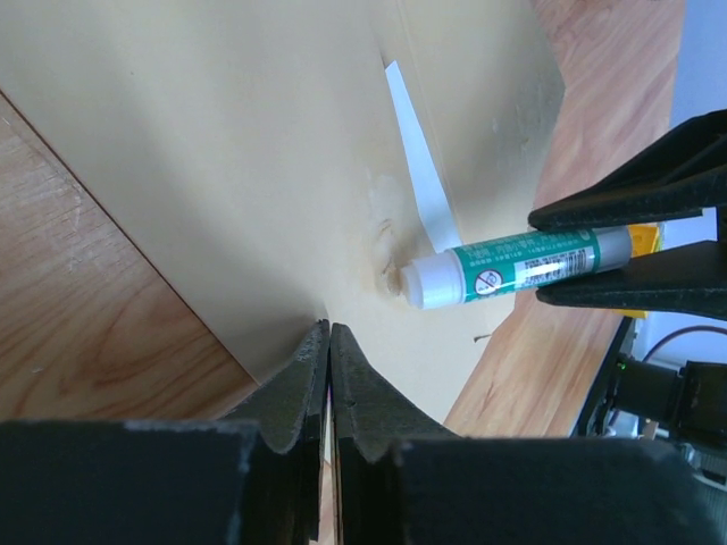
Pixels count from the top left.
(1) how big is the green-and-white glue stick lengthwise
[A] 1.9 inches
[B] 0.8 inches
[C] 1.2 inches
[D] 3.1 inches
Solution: D
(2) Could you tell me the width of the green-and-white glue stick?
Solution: 0.7 inches
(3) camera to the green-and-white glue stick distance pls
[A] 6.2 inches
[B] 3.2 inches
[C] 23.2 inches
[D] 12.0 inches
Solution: A
